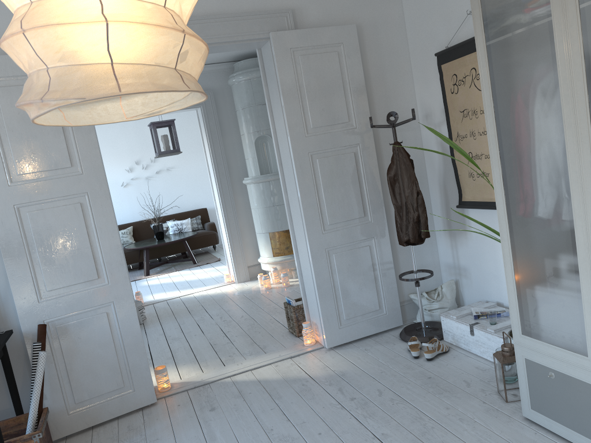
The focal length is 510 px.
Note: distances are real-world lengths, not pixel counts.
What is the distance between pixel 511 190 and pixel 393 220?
140cm

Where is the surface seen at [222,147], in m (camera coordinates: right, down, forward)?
(-0.94, -1.07, 6.55)

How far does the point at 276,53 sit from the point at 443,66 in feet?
3.88

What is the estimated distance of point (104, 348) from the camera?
3291 mm

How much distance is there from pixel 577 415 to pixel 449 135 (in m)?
2.13

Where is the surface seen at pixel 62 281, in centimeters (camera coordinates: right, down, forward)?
(-144, 31, 316)

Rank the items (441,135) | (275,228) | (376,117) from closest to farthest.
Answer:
(441,135) → (376,117) → (275,228)

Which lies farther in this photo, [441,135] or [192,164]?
[192,164]

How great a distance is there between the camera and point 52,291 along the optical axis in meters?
3.14

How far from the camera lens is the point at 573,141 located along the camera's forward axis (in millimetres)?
1930

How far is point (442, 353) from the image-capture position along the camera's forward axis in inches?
136

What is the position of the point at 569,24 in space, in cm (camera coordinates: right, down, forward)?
(99, -74, 184)

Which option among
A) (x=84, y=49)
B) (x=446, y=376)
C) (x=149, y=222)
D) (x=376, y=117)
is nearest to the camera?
(x=84, y=49)

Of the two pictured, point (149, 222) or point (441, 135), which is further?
point (149, 222)

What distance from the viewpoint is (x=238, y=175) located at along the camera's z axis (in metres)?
6.71

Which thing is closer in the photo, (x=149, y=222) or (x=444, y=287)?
(x=444, y=287)

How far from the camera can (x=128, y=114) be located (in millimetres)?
1050

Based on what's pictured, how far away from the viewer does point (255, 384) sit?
3.51 metres

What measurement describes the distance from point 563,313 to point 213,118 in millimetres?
4488

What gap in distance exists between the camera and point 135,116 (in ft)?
3.44

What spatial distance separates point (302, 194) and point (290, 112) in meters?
0.58

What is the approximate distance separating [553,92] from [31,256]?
415 centimetres

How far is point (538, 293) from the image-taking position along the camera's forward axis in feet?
14.5
